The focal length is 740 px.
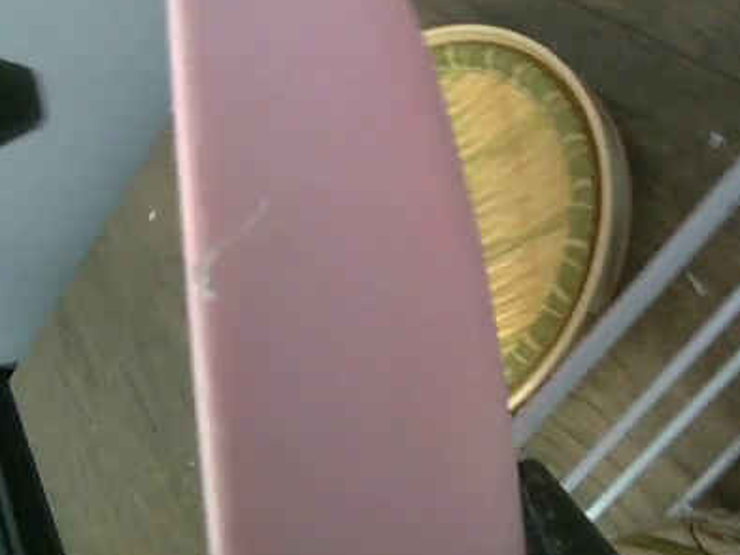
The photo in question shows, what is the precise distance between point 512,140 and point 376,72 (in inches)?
10.11

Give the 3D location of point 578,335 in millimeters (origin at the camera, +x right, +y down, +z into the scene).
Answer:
(79, 22, 275)

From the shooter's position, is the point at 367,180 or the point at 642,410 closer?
the point at 367,180

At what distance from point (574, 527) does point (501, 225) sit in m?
0.248

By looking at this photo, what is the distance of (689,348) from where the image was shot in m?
0.267

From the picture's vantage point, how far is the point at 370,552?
56mm

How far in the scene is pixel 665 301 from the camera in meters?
0.287

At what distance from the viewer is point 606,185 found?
0.892ft

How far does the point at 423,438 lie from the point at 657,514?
24.6 cm

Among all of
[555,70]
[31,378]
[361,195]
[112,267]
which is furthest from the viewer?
[31,378]

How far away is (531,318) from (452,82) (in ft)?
0.412

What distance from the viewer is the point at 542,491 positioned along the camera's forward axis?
3.14 inches

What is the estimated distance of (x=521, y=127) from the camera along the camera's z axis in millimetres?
311

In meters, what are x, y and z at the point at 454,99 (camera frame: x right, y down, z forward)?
(0.040, -0.084, 0.343)

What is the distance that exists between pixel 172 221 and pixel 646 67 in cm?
34.4

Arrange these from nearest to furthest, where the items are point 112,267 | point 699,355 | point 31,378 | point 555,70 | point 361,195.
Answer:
point 361,195
point 699,355
point 555,70
point 112,267
point 31,378

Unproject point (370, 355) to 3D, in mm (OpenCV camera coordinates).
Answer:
(0, 6, 60)

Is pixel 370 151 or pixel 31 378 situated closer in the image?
pixel 370 151

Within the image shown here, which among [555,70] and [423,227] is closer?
[423,227]

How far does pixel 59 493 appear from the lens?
0.547 m

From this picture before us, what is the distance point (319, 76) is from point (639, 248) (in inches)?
10.26

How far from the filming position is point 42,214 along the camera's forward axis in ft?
2.095

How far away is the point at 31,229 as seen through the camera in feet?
2.107
